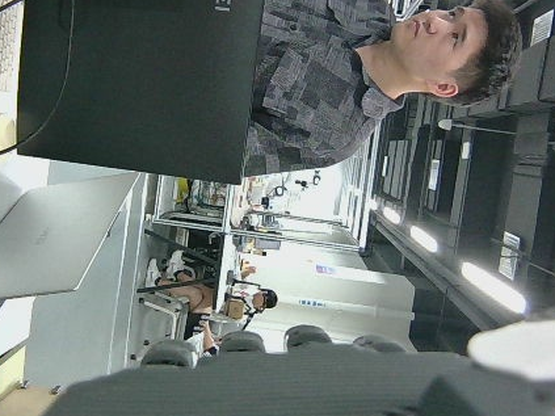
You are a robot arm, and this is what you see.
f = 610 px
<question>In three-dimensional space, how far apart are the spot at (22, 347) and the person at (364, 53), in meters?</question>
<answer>approx. 0.790 meters</answer>
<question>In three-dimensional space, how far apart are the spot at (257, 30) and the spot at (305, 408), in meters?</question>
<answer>approx. 0.715 meters</answer>
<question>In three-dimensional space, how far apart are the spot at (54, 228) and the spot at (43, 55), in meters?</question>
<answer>approx. 0.257 meters</answer>
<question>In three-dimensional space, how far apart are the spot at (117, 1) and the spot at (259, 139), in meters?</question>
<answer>approx. 0.390 meters</answer>
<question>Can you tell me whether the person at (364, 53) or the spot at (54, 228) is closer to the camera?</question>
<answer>the spot at (54, 228)</answer>
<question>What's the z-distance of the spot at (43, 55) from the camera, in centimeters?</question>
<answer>approx. 78.7 centimeters</answer>
